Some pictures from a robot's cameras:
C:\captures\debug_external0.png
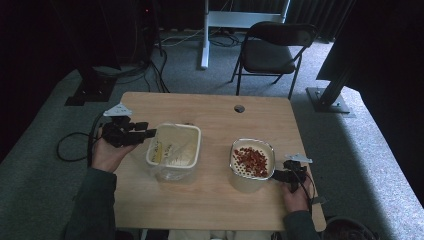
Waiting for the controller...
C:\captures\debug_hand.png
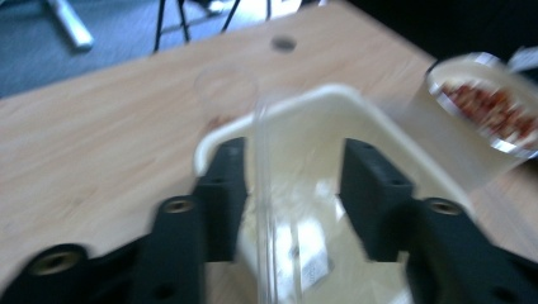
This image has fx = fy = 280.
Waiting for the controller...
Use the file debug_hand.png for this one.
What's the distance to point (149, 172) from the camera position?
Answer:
335 mm
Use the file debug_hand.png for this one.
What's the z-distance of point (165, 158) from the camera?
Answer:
350 mm
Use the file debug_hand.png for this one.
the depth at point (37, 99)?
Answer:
378 mm
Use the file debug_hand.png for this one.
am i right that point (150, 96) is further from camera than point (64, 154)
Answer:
Yes
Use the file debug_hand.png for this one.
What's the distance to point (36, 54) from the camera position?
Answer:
1262 mm
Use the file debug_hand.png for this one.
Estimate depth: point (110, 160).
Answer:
339 mm
